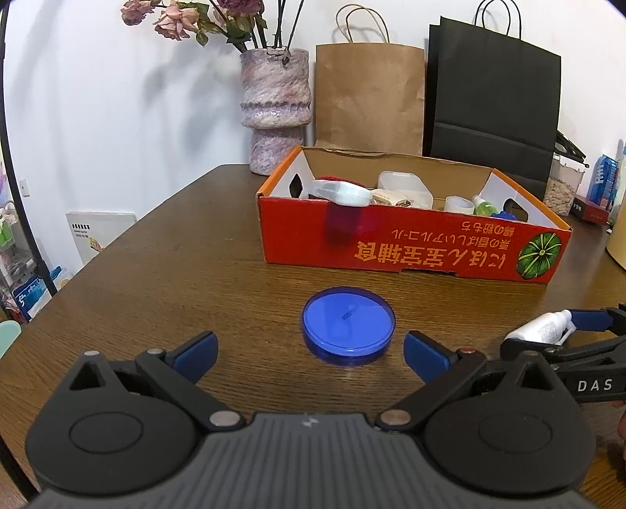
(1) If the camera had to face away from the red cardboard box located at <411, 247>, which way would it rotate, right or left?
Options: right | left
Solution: left
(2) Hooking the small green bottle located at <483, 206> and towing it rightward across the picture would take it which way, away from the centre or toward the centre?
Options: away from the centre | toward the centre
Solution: away from the centre
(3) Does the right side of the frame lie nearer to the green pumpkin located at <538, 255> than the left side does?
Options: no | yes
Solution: yes
